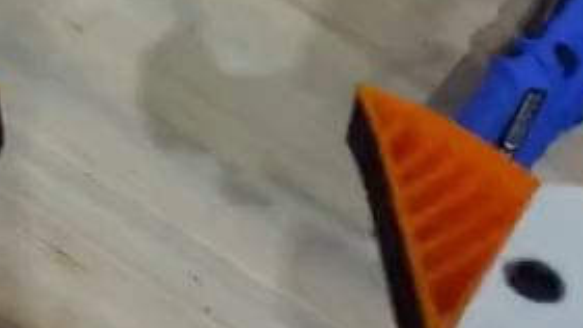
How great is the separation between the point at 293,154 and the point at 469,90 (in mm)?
103

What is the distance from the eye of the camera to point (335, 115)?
43.9 centimetres

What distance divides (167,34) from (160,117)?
1.92 inches

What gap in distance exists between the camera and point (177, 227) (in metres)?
0.454

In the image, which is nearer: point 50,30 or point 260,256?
point 50,30

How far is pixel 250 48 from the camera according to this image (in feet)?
1.398

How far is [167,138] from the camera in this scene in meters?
0.438

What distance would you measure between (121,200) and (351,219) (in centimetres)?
13.5

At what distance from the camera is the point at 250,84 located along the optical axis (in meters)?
0.432

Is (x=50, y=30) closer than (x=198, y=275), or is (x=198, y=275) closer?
(x=50, y=30)

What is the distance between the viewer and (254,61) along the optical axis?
42.8 cm

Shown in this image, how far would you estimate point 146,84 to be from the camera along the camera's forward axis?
1.407 feet

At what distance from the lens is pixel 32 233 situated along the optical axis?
451 mm

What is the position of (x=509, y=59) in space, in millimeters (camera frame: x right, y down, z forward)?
(107, -54, 402)

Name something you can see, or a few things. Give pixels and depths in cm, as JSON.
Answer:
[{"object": "screwdriver", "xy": [575, 34], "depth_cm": 39.4}]

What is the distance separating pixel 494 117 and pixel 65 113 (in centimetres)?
23.4

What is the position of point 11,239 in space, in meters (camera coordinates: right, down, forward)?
(-0.171, 0.048, 0.452)
